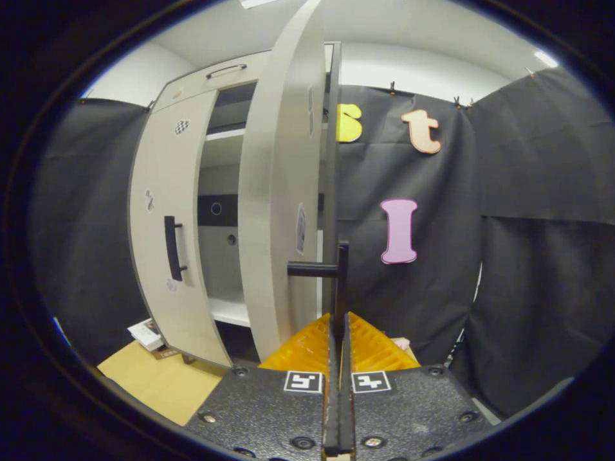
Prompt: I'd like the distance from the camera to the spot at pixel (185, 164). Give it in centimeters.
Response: Roughly 36.1 centimeters

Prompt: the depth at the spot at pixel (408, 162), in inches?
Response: Roughly 32.5 inches

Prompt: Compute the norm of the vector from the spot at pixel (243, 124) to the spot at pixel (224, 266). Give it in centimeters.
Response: Roughly 61.5 centimeters

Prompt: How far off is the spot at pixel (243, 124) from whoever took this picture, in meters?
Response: Roughly 0.656 meters

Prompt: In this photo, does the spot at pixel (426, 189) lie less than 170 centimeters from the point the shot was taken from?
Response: Yep

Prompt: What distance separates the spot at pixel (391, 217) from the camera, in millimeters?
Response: Roughly 853 millimeters

